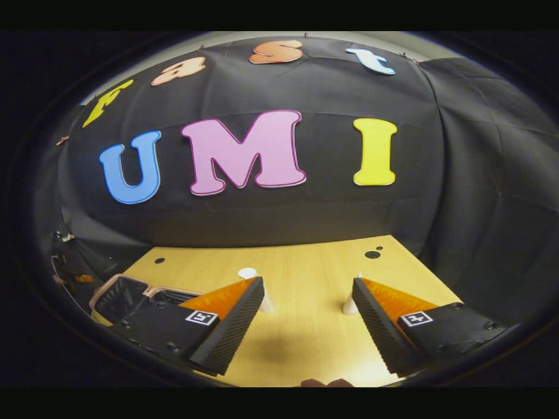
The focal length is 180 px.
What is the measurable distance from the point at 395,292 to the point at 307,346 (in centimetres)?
29.9

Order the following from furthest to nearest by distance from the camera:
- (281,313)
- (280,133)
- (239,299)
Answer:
1. (280,133)
2. (281,313)
3. (239,299)

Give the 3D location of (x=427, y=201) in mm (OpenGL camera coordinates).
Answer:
(650, 62, -570)

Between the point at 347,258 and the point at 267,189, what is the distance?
1.242 feet

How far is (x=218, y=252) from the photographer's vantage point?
69.2 centimetres

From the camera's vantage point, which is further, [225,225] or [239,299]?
[225,225]

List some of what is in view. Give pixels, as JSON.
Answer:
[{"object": "cone-shaped tube", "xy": [350, 302]}, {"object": "wall", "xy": [485, 174]}, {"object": "bottle", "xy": [268, 304]}]

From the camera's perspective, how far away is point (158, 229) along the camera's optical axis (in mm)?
640

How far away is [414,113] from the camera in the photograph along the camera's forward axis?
0.420 metres

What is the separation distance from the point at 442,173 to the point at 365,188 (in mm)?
451

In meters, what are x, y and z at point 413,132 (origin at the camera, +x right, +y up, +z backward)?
(0.496, 0.367, -0.460)

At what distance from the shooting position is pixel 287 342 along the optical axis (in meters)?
0.269

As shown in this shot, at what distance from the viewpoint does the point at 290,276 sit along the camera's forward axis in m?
0.505

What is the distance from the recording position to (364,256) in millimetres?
538

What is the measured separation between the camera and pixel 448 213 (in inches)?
19.81

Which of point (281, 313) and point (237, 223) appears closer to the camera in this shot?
point (281, 313)

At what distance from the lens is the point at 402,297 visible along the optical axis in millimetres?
84

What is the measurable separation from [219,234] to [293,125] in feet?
1.679
